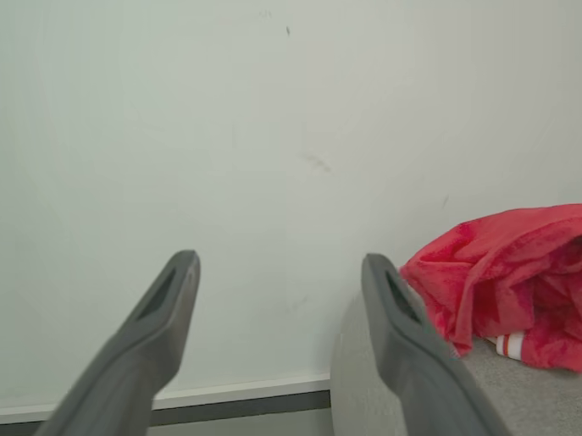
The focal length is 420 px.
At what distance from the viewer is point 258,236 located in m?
0.591

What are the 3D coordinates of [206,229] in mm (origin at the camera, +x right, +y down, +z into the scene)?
(-124, 17, 583)

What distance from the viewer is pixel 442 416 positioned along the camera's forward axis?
0.215 ft

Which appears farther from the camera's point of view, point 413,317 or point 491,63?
point 491,63

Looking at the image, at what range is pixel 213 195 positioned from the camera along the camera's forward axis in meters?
0.565

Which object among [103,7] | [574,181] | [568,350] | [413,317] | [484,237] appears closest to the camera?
[413,317]

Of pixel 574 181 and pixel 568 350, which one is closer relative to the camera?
pixel 568 350

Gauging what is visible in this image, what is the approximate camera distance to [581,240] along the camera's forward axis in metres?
0.251

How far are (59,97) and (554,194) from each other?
2.212 ft

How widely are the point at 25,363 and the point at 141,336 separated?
748mm

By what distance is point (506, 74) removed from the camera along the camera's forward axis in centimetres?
52.0

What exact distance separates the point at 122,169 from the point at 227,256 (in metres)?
0.187

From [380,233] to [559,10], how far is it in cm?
34.5

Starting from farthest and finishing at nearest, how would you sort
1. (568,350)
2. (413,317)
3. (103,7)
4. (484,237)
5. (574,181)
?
(574,181) > (103,7) > (484,237) > (568,350) > (413,317)

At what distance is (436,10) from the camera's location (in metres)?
0.491

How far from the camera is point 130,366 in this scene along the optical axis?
72mm

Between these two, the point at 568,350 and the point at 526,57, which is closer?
the point at 568,350

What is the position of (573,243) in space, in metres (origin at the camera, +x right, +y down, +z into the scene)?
(0.174, 0.016, 0.253)

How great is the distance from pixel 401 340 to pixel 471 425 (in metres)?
0.020

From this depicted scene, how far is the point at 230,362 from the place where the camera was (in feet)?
2.208

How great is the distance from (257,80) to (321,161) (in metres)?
0.130

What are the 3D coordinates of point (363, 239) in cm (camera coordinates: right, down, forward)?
(10.2, 3.1, 59.8)

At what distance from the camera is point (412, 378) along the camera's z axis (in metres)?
0.074
